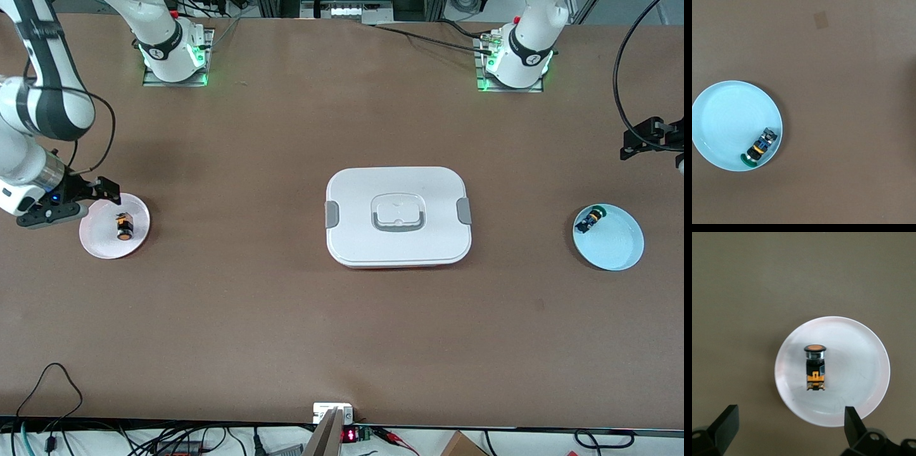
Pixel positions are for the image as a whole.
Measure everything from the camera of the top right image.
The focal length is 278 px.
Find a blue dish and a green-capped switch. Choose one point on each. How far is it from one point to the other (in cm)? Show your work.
Blue dish: at (718, 112), depth ≈ 55.9 cm
Green-capped switch: at (758, 151), depth ≈ 54.2 cm
Offset in the image plane ≈ 11.6 cm
Depth offset = 55.9 − 54.2 = 1.7 cm
Straight-line distance = √(offset in the image plane² + depth offset²) = √(11.6² + 1.7²) = 11.7 cm
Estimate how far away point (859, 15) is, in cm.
53.0
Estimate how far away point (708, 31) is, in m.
0.53
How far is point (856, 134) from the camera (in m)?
0.58
